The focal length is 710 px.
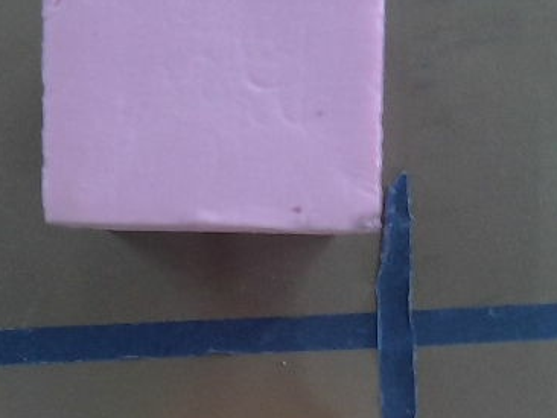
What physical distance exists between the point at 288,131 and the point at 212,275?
0.219ft

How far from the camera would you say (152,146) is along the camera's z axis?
13.0 cm

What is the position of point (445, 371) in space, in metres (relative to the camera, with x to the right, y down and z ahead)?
(0.045, 0.044, 0.189)

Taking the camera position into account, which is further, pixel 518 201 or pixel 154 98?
pixel 518 201

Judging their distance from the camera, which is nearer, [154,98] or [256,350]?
[154,98]

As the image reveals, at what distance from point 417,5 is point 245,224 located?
9.6 cm

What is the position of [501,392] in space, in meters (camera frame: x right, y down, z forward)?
(0.060, 0.049, 0.190)

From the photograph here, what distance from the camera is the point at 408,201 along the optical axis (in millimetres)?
191

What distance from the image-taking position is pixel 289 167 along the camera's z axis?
0.131 metres

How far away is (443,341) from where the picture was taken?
190mm

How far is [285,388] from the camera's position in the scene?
0.187 meters

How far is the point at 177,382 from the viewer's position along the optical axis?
7.28 inches

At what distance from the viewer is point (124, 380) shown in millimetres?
184

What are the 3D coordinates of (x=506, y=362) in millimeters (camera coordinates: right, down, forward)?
(61, 41, 191)

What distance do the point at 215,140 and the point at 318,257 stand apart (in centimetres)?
6.8

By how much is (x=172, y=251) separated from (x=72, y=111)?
0.215ft

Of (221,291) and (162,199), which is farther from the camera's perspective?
(221,291)

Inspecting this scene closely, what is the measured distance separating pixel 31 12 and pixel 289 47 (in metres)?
0.090

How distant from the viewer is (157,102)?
0.426ft

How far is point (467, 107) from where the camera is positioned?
0.636 ft

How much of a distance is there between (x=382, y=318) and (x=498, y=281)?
0.032 meters
